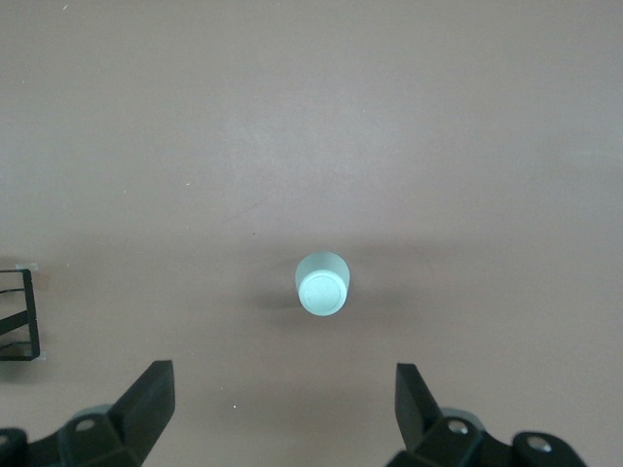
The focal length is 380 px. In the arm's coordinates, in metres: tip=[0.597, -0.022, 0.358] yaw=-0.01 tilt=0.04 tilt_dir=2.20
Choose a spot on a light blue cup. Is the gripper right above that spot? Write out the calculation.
Light blue cup: at (323, 274)
Spot straight below the gripper: (309, 258)
Offset right in the picture ≈ 0.018 m
Offset up in the picture ≈ -0.010 m
Picture right, in the arm's axes = (cos(yaw), sin(yaw)) = (cos(-0.01), sin(-0.01)) = (1.000, -0.010)
Picture up, in the arm's axes = (-sin(yaw), cos(yaw)) = (0.010, 1.000)
Move = offset right * picture right + offset up * picture up = 0.018 * (1.000, -0.010) + (-0.010) * (0.010, 1.000) = (0.018, -0.010) m
New position = tip + move = (0.597, -0.022) + (0.018, -0.010) = (0.615, -0.032) m
Distance to move = sqrt(0.018^2 + (-0.010)^2) = 0.021 m
Lined up (within 0.02 m)? 0.021 >= 0.02, so no
